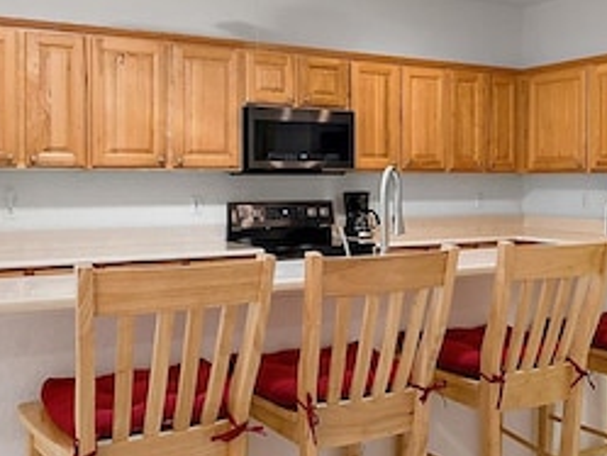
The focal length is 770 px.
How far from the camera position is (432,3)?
5804 mm

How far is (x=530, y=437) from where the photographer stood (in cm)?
278

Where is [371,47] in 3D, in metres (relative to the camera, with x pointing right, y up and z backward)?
(0.51, 1.32, -5.54)

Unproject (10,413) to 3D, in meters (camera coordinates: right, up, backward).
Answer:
(-0.74, -0.47, -2.03)

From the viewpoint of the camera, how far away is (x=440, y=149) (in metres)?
5.56

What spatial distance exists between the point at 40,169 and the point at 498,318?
3.15 meters

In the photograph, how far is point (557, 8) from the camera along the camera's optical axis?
590 centimetres

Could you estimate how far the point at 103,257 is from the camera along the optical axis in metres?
4.54

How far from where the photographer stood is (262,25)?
5.13 m

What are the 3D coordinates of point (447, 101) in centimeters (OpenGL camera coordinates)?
(107, 94, -558)

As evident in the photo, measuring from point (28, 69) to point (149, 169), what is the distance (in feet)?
2.88

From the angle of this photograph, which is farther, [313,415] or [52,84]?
[52,84]

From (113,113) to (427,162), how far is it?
2271 millimetres

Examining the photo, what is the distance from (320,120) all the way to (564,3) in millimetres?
2356

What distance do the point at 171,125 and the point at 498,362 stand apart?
3.02 m

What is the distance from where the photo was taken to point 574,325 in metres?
2.19

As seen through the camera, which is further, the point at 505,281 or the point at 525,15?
the point at 525,15

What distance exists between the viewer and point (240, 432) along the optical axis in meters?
1.74

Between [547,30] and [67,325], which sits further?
[547,30]

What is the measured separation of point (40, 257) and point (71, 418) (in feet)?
9.93

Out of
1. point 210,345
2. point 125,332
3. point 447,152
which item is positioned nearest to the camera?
point 125,332

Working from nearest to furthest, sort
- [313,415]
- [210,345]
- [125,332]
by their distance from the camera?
[125,332] < [313,415] < [210,345]

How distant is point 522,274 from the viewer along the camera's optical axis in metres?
2.01
